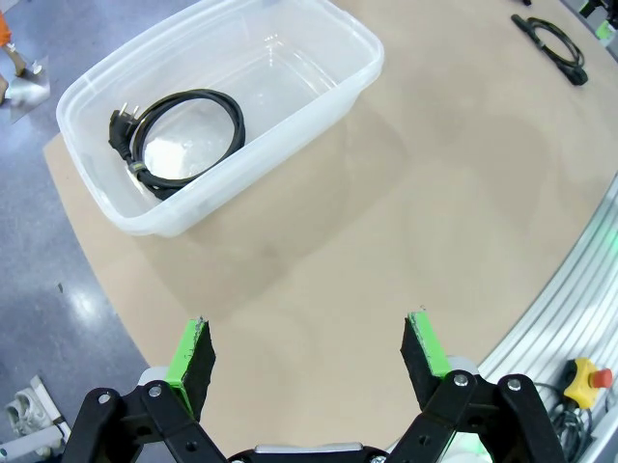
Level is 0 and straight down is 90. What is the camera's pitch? about 75°
